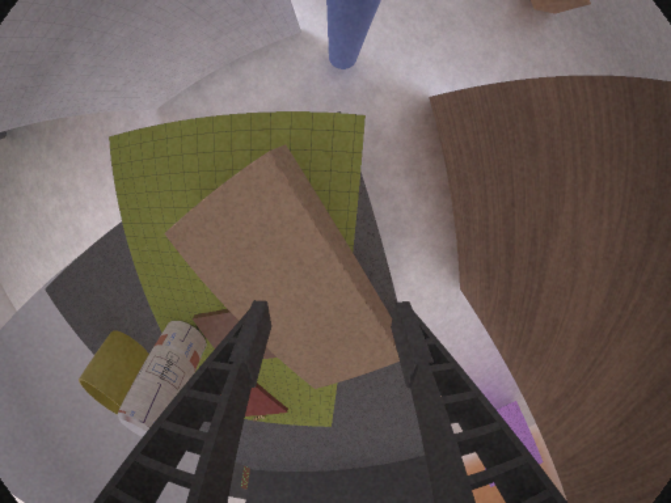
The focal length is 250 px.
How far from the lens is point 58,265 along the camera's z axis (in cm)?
97.9

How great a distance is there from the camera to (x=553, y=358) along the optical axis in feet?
1.266

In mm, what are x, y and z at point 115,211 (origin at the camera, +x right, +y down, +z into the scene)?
(-1017, -185, 845)

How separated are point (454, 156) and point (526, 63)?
579mm

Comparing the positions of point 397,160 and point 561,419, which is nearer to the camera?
point 561,419

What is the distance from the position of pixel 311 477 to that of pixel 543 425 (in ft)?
2.274

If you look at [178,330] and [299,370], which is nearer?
[299,370]

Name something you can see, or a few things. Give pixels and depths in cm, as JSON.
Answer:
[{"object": "box", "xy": [288, 270], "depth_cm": 15.1}, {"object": "mug", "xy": [113, 370], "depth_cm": 21.3}, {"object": "can", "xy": [163, 375], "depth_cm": 17.5}]

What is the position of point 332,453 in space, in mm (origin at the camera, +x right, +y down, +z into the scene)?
(-8, 473, 456)

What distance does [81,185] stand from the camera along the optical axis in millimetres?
764

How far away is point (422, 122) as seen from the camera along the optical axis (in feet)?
2.411

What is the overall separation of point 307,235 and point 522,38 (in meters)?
1.177

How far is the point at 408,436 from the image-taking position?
415mm

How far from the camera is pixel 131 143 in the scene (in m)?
0.151

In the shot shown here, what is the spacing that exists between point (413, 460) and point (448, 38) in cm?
132.7

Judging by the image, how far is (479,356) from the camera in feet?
4.383

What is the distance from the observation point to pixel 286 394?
308 mm

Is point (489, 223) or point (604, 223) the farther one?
point (489, 223)
